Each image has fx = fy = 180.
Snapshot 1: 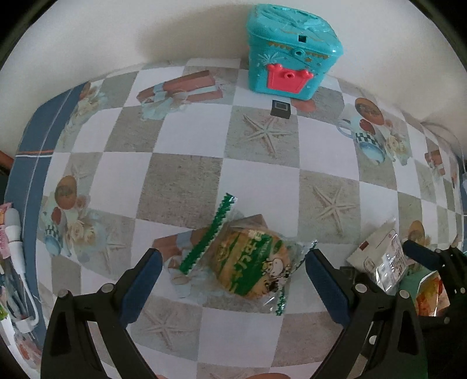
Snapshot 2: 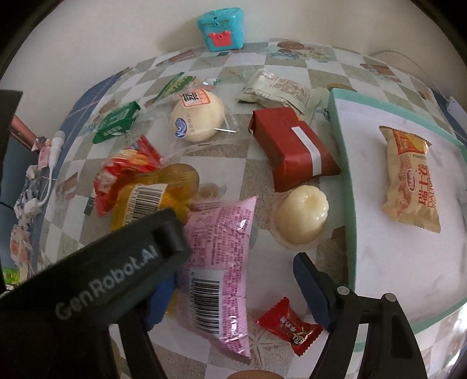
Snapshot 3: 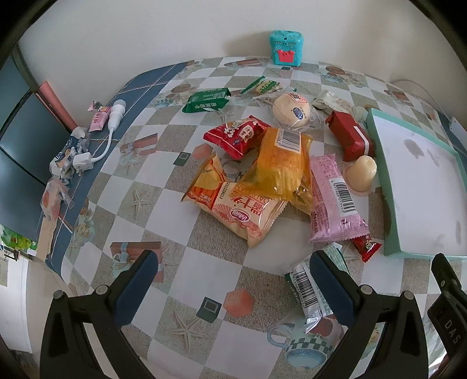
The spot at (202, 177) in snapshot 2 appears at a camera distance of 16.2 centimeters.
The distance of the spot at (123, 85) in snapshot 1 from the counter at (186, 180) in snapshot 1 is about 18.0 centimeters.
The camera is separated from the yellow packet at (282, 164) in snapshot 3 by 13.9 centimeters.
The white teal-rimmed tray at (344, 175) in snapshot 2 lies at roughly 12.2 centimeters from the camera.
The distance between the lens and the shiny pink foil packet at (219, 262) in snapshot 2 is 9.4 centimeters.
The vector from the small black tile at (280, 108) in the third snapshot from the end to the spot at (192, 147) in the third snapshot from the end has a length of 9.8 centimeters.
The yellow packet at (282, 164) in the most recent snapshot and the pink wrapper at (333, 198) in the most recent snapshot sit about 6.3 centimeters from each other.
